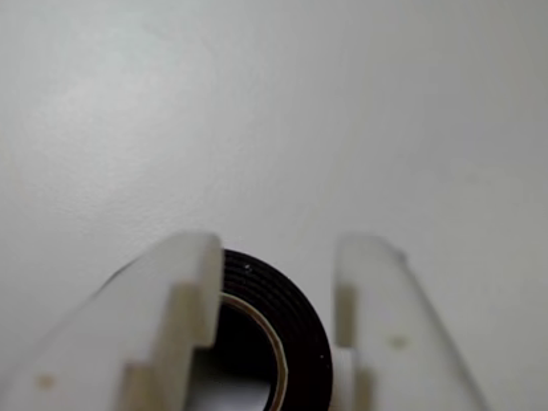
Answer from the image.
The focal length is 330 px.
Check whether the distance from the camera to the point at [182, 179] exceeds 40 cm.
No.
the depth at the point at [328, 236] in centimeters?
20.7
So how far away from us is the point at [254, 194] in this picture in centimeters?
20.7
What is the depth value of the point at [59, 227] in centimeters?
20.1
